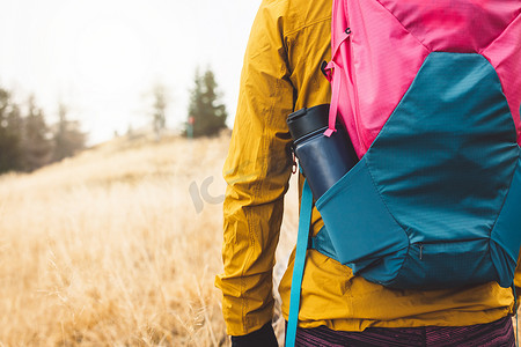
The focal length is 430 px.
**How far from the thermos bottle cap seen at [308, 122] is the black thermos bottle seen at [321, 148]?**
Approx. 5.3cm

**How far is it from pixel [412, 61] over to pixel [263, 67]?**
Approx. 26.5cm

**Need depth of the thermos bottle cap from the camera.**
Approx. 76.8cm

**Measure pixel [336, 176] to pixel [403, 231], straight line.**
Approx. 15.2cm

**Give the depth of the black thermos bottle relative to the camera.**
Approx. 76.3cm

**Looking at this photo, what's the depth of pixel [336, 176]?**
Approx. 76.1cm

